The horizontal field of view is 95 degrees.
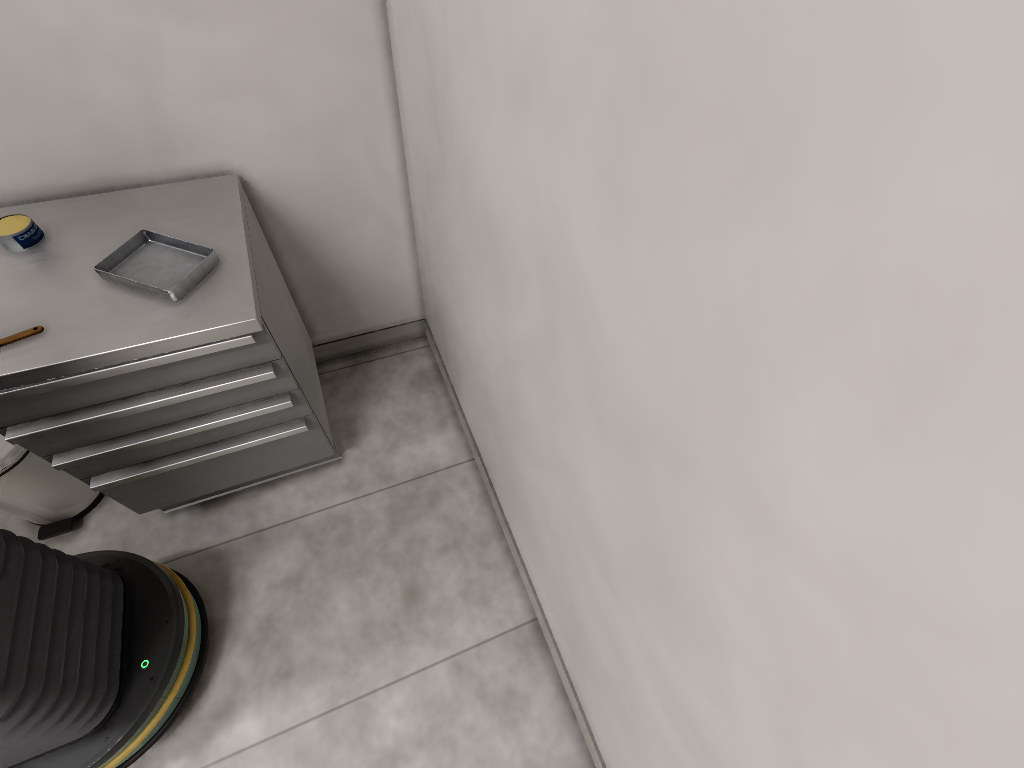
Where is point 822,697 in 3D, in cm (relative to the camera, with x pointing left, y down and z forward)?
(-26.3, 26.5, 39.5)

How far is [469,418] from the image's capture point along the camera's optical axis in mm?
1720

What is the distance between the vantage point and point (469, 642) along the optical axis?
4.761ft

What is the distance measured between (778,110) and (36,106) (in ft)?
5.01

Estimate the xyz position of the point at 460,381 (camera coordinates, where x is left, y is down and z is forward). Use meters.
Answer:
(0.185, -0.009, 1.678)

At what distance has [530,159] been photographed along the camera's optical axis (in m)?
0.63

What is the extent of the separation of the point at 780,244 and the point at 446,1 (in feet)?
2.47

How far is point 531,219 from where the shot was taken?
68.6cm

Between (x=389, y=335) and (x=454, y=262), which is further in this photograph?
(x=389, y=335)

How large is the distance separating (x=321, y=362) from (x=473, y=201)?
1351mm

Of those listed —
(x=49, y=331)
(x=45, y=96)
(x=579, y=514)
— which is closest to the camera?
(x=579, y=514)

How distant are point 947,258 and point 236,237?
4.350 feet

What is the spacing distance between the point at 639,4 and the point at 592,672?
47.53 inches

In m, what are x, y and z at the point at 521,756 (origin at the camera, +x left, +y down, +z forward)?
(-0.026, 1.037, 1.300)

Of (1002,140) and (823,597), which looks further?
(823,597)

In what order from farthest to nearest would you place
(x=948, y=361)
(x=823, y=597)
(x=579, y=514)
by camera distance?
(x=579, y=514) > (x=823, y=597) > (x=948, y=361)

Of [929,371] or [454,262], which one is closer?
[929,371]

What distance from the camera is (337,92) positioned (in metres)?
1.26

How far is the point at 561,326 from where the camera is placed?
27.27 inches

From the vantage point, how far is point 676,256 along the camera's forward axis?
412 mm

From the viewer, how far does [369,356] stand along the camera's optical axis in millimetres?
2056

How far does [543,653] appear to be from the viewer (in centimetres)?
144.7

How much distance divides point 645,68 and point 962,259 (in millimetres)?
277
